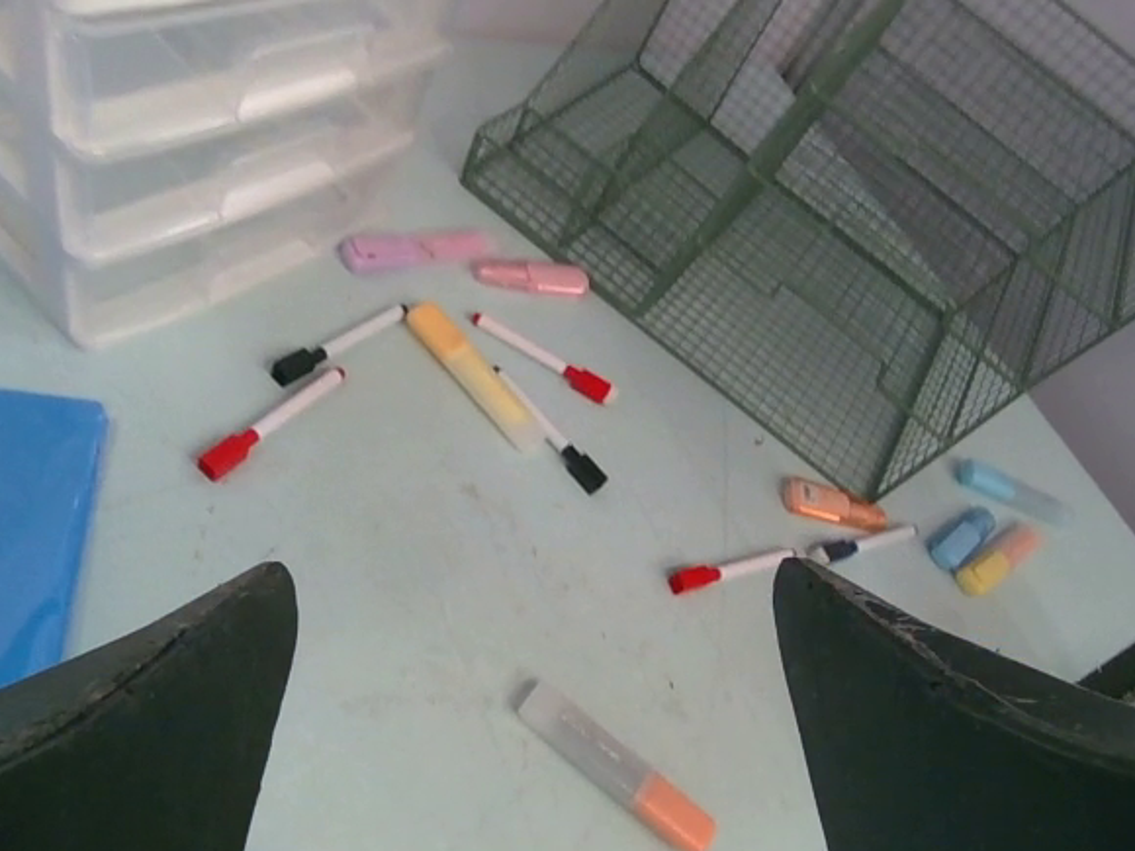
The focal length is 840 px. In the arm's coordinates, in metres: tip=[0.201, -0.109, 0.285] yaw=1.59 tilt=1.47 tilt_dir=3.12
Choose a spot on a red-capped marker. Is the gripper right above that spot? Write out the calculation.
Red-capped marker: pixel (218, 460)
Where the gripper would land: (298, 843)
Offset right in the picture ≈ -0.071 m
Offset up in the picture ≈ 0.179 m
Picture right, in the arm's axes = (cos(yaw), sin(yaw)) = (cos(1.59), sin(1.59)) = (-0.019, 1.000)
Picture up, in the arm's axes = (-sin(yaw), cos(yaw)) = (-1.000, -0.019)
Move = offset right × picture right + offset up × picture up = -0.071 × (-0.019, 1.000) + 0.179 × (-1.000, -0.019) = (-0.178, -0.074) m
Goal = tip + move = (0.201, -0.109) + (-0.178, -0.074) = (0.023, -0.183) m
Distance to move = √((-0.178)² + (-0.074)²) = 0.193 m
Lined up (within 0.02 m)? 0.193 ≥ 0.02, so no
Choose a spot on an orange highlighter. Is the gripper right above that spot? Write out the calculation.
Orange highlighter: pixel (552, 715)
Where the gripper would land: (298, 843)
Offset right in the picture ≈ 0.118 m
Offset up in the picture ≈ 0.070 m
Picture right, in the arm's axes = (cos(yaw), sin(yaw)) = (cos(1.59), sin(1.59)) = (-0.019, 1.000)
Picture up, in the arm's axes = (-sin(yaw), cos(yaw)) = (-1.000, -0.019)
Move = offset right × picture right + offset up × picture up = 0.118 × (-0.019, 1.000) + 0.070 × (-1.000, -0.019) = (-0.072, 0.117) m
Goal = tip + move = (0.201, -0.109) + (-0.072, 0.117) = (0.129, 0.008) m
Distance to move = √((-0.072)² + 0.117²) = 0.137 m
Lined up (within 0.02 m)? 0.137 ≥ 0.02, so no
